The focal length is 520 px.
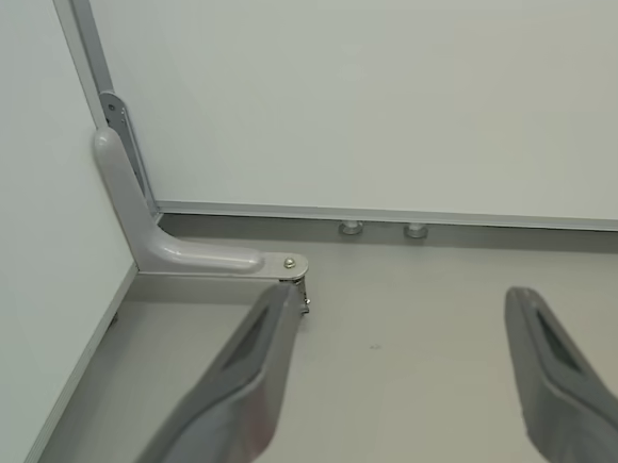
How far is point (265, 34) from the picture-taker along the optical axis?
585 mm

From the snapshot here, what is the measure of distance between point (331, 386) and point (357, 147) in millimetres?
295

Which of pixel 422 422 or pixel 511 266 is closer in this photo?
pixel 422 422

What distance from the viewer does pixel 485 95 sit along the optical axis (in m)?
0.60

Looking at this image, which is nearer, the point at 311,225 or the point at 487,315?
the point at 487,315

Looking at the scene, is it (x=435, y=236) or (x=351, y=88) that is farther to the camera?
(x=435, y=236)

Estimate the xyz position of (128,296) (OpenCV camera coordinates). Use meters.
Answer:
(-0.230, 0.085, 0.706)

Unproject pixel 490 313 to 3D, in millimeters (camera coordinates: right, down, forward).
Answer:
(233, 105, 639)

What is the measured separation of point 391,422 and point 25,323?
1.161 feet

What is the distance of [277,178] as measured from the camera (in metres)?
0.70

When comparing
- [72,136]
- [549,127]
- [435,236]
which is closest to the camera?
[72,136]

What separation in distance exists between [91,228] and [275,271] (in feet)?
0.67

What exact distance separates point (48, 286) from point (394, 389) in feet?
1.17

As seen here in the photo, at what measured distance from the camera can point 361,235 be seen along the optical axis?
0.78 metres

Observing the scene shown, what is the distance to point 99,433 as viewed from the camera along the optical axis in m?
0.57

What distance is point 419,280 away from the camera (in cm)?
69.6

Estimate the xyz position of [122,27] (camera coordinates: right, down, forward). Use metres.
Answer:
(-0.193, -0.214, 0.593)

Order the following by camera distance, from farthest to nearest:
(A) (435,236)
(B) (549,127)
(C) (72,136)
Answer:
(A) (435,236), (B) (549,127), (C) (72,136)

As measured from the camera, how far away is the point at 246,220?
0.82 meters

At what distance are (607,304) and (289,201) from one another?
44.8 centimetres

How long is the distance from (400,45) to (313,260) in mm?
310

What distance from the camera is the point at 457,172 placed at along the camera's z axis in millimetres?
665

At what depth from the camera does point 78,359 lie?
53.8 centimetres
